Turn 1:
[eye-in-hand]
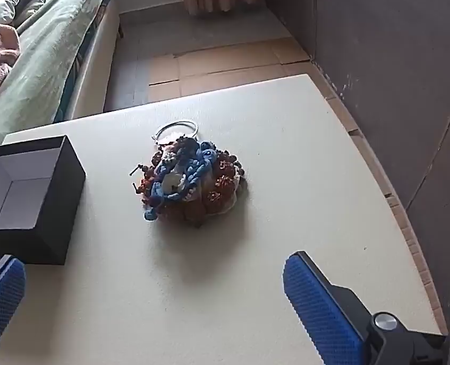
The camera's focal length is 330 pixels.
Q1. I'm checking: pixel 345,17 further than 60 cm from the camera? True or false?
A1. true

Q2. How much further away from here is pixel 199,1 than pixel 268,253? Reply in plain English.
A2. Pixel 199,1 sits 125.3 cm further back.

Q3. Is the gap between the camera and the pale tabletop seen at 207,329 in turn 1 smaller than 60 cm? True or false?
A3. true

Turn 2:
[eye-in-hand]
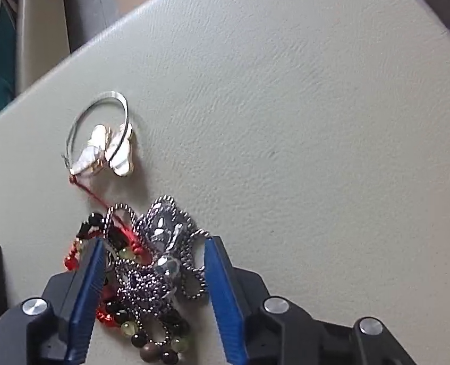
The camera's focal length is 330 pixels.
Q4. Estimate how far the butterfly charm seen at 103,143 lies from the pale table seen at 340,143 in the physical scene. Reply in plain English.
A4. It comes to 11.8 cm.

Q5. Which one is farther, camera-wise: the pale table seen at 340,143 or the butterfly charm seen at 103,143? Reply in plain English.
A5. The butterfly charm sits farther back.

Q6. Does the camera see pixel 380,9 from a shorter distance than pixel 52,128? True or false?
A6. true

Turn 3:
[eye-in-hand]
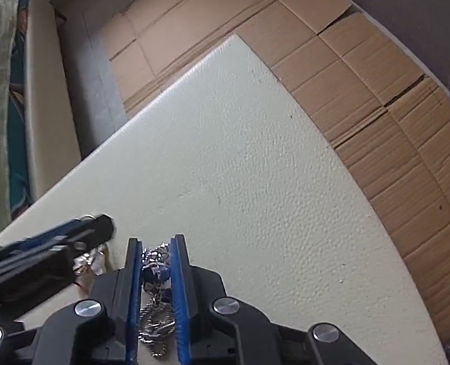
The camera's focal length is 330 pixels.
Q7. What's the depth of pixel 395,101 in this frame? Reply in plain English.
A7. About 59.1 cm.

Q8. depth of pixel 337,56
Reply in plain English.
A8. About 67.3 cm from the camera.

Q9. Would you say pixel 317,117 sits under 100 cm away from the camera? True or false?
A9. true

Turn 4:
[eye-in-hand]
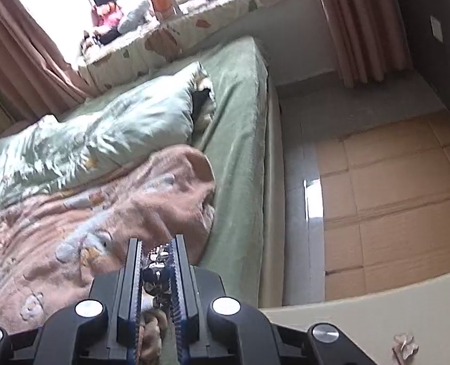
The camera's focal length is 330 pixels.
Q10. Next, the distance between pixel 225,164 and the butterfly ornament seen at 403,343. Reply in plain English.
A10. They're about 59.9 cm apart.

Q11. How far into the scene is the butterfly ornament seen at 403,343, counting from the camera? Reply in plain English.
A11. I'd say 35.5 cm.

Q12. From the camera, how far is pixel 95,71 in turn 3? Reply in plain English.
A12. About 105.5 cm.

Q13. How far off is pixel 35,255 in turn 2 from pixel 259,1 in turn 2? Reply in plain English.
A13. It comes to 19.6 cm.

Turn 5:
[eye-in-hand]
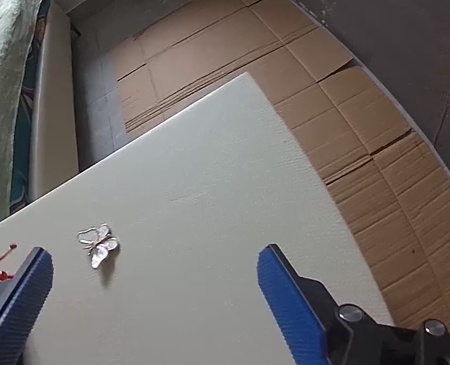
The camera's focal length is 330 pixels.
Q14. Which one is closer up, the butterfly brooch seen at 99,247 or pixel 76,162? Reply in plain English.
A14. Should be the butterfly brooch seen at 99,247.

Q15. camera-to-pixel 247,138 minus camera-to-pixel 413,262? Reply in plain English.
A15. Just about -29.0 cm.

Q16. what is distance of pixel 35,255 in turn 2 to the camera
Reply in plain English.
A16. I'd estimate 17.1 cm.

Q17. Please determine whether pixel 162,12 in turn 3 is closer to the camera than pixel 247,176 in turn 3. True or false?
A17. false

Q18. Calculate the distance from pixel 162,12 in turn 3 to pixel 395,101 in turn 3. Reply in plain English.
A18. Best guess: 80.6 cm.

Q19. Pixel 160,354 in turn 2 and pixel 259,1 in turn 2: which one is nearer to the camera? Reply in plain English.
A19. Should be pixel 160,354 in turn 2.

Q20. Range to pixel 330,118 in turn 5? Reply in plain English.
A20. It's 74.3 cm away.

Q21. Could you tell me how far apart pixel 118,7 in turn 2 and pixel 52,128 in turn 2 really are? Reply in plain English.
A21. Best guess: 82.0 cm.

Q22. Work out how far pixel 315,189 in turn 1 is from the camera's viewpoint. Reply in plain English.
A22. Estimated at 30.1 cm.

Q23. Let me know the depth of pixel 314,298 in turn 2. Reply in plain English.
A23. It's roughly 12.1 cm from the lens.

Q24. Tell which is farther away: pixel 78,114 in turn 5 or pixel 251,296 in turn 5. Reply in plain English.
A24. Pixel 78,114 in turn 5 is more distant.

